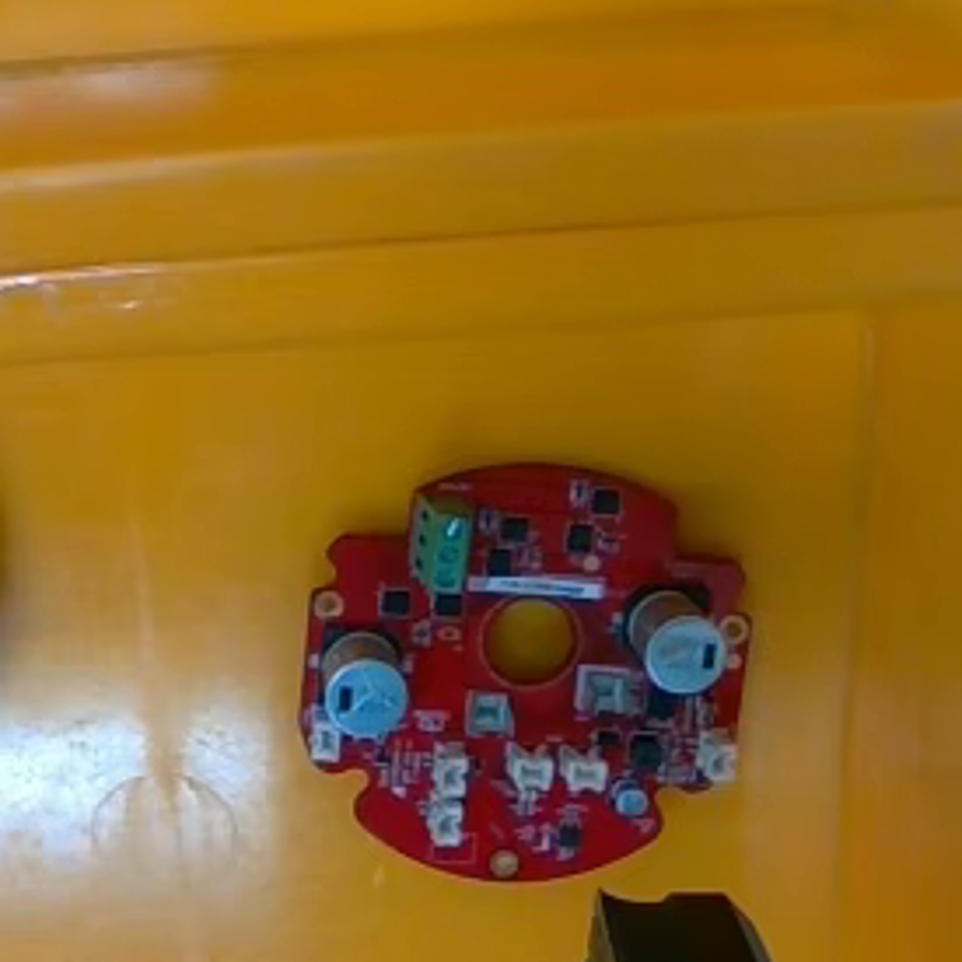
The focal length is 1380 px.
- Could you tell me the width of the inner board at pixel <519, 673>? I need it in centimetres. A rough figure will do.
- 9 centimetres
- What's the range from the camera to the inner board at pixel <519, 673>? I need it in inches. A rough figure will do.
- 11 inches
